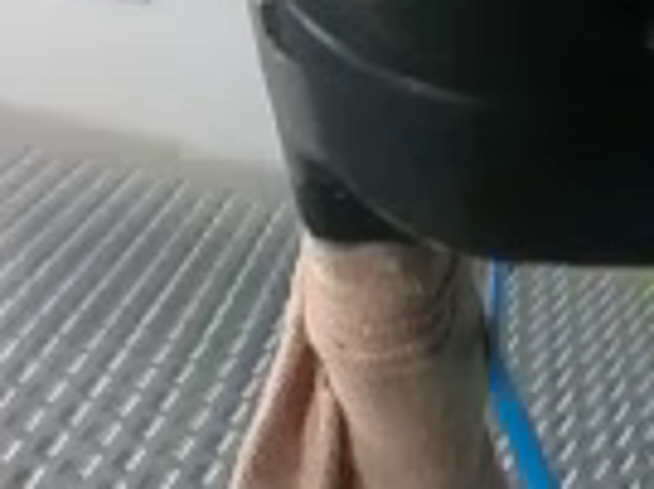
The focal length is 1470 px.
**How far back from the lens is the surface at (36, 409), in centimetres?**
42.6 centimetres.

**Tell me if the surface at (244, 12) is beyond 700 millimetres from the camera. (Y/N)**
Y.

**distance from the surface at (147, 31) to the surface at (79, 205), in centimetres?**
54.4 centimetres.

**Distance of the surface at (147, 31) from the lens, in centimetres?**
111.2 centimetres.

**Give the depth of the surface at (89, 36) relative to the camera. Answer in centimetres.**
111.5 centimetres.

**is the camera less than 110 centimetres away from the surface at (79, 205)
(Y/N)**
Y.

